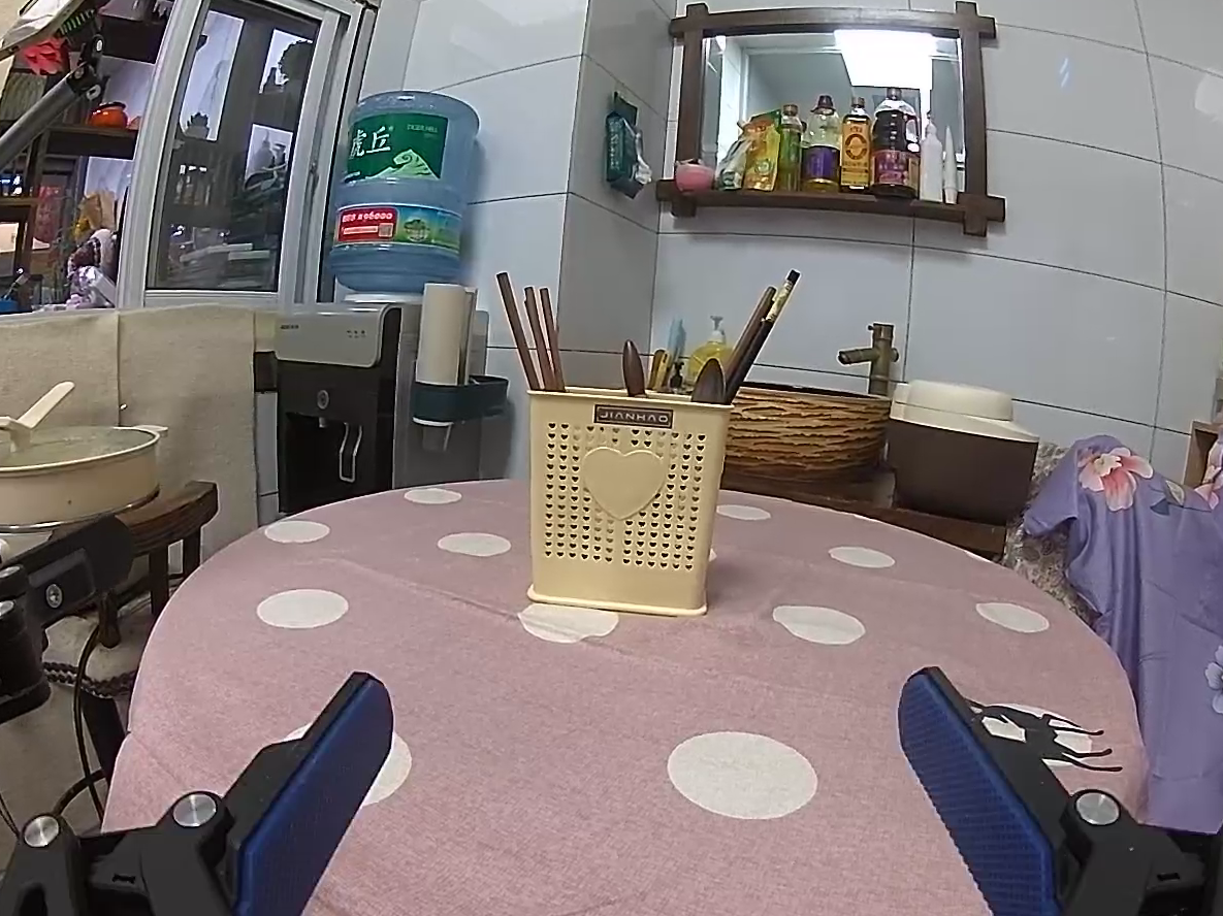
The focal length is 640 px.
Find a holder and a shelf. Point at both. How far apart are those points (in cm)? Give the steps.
Holder: pixel (629, 505), depth ~ 44.1 cm
Shelf: pixel (835, 206), depth ~ 121.6 cm
Gap in the image plane ~ 75.0 cm
Depth gap = 121.6 - 44.1 = 77.5 cm
Straight-line distance = sqrt(gap in the image plane**2 + depth gap**2) = sqrt(75.0**2 + 77.5**2) = 107.8 cm
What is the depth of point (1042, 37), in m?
0.935
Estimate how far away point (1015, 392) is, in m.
1.155
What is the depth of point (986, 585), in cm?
55.5
